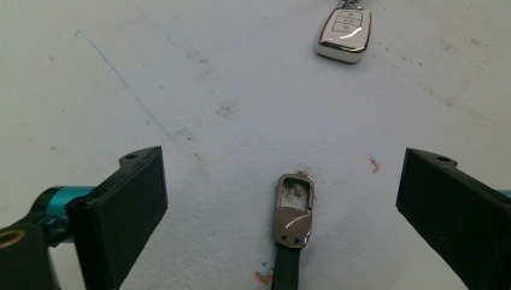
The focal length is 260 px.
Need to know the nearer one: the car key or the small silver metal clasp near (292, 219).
the small silver metal clasp
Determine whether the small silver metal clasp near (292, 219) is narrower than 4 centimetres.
yes
